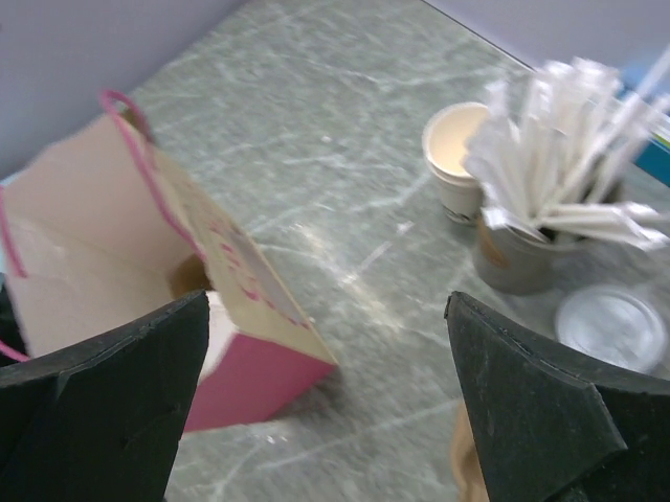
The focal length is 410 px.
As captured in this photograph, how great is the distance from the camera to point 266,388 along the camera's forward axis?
0.36 m

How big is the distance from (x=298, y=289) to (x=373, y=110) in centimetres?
27.9

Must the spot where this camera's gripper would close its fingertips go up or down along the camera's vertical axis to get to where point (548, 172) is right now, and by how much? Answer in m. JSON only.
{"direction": "up", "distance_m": 0.080}

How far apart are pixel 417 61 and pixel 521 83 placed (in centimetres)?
15.2

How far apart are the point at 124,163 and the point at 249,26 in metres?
0.47

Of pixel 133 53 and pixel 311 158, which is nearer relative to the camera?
pixel 311 158

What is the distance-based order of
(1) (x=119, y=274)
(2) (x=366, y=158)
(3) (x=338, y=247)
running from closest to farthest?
(1) (x=119, y=274) < (3) (x=338, y=247) < (2) (x=366, y=158)

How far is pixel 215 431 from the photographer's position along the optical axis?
0.48 m

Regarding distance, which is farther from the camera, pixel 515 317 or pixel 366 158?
pixel 366 158

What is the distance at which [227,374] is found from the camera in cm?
27.2

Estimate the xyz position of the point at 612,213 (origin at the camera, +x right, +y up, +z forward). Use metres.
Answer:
(0.190, 0.025, 0.287)

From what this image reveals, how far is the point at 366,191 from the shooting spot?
549 millimetres

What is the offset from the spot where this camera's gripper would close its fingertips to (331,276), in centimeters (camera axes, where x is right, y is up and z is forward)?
(-0.9, -1.6, 36.8)

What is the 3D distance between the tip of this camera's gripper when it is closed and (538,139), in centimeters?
24.9

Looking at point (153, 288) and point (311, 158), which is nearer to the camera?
point (153, 288)

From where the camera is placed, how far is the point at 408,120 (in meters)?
0.57

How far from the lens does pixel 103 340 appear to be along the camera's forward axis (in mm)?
96

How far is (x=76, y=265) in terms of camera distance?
0.35 metres

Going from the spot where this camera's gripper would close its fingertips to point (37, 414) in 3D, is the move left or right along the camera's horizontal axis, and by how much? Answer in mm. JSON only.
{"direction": "left", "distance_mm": 44}

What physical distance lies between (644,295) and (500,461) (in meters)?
0.45

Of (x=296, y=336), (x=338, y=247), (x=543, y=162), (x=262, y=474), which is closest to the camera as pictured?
(x=543, y=162)

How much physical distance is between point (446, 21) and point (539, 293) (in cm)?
43.4

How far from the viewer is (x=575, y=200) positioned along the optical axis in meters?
0.36

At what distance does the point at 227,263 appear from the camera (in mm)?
296

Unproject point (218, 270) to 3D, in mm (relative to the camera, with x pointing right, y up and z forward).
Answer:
(-79, -14, 261)

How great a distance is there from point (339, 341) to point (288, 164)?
26.0 cm

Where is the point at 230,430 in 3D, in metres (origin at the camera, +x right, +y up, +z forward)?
(-0.130, -0.211, 0.475)
